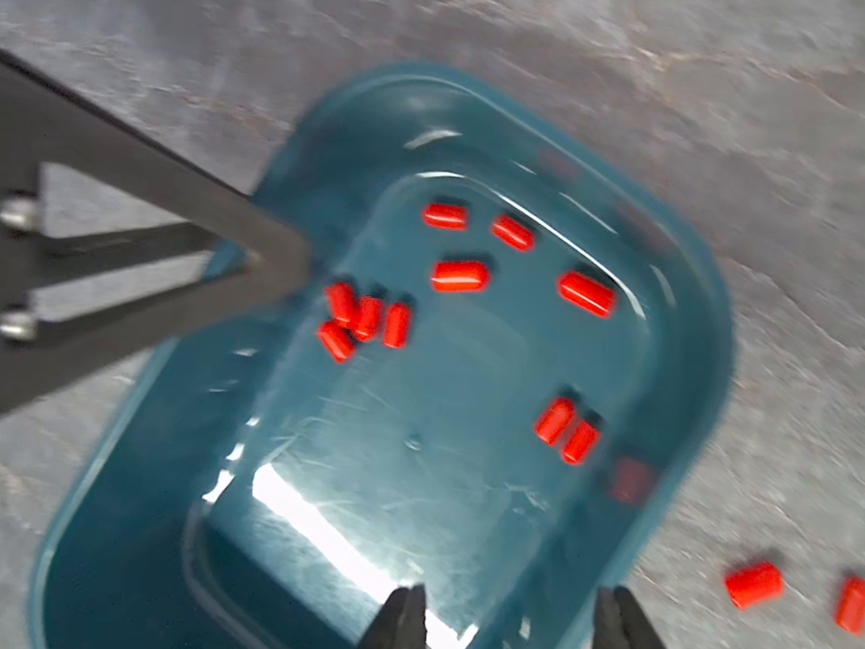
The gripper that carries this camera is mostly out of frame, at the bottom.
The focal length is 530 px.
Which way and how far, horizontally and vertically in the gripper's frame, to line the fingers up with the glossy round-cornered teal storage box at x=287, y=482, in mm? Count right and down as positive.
(-97, 78)
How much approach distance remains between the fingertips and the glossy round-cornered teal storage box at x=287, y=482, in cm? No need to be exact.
12
